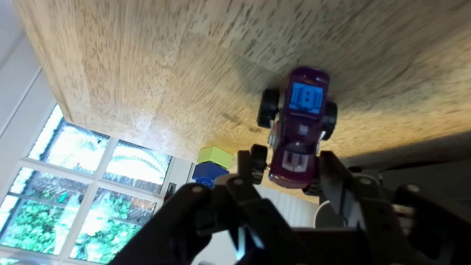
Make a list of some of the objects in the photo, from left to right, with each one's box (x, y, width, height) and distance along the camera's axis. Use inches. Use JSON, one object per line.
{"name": "white window", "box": [0, 73, 193, 192], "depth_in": 73.5}
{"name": "blue block", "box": [192, 162, 37, 18], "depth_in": 13.0}
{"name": "yellow block", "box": [197, 146, 37, 23], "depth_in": 13.2}

